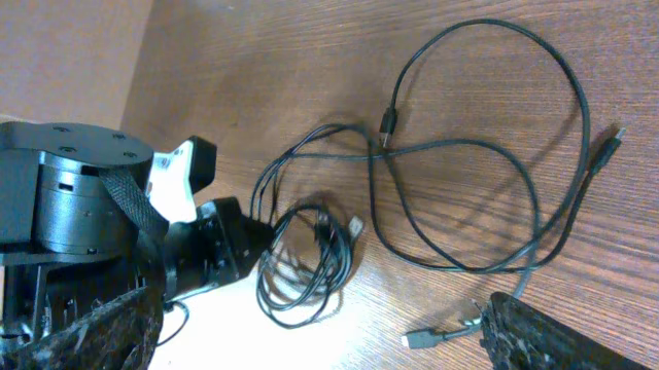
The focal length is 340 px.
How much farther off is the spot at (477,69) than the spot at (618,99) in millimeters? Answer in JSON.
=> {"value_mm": 58}
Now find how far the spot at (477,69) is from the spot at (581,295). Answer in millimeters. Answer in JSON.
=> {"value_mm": 167}
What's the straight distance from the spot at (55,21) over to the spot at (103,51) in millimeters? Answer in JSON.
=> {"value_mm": 89}
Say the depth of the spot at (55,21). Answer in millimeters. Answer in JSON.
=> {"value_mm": 648}
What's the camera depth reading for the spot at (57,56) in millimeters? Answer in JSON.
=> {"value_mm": 660}
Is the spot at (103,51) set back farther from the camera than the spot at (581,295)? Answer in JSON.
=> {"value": true}
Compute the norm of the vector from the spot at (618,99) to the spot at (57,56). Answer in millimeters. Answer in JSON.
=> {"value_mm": 873}
